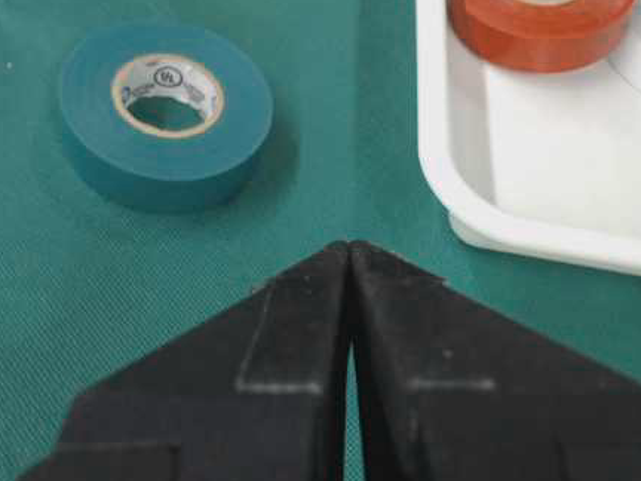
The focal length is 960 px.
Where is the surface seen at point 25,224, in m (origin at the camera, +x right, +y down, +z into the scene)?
(-0.115, -0.006, 0.377)

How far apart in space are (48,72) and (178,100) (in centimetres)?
6.1

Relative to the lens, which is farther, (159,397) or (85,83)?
(85,83)

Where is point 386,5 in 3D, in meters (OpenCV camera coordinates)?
(0.033, -0.118, 0.486)

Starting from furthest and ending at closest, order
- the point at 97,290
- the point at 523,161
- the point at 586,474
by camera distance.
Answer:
the point at 523,161 → the point at 97,290 → the point at 586,474

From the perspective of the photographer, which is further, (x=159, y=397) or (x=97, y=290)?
(x=97, y=290)

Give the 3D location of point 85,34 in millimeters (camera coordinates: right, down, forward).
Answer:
(-108, -94, 443)

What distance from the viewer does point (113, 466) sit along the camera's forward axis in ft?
0.266

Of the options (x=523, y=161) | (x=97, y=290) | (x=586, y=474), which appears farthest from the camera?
(x=523, y=161)

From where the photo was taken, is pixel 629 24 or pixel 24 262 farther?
pixel 629 24

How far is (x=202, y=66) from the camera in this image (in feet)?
1.342

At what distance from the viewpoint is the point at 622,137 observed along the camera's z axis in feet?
1.571

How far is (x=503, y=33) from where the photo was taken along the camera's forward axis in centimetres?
46.0

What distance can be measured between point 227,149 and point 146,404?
29.7 cm

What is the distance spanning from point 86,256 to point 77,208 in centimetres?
2.4

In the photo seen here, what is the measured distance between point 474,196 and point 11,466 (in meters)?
0.195

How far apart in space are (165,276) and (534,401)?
291 mm

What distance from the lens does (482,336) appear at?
111mm

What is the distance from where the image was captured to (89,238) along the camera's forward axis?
37.8 cm

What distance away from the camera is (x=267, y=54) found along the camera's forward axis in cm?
45.3

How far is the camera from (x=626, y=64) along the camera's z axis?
1.633 feet

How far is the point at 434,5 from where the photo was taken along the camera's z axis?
42.0 centimetres

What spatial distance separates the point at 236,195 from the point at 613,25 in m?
0.202
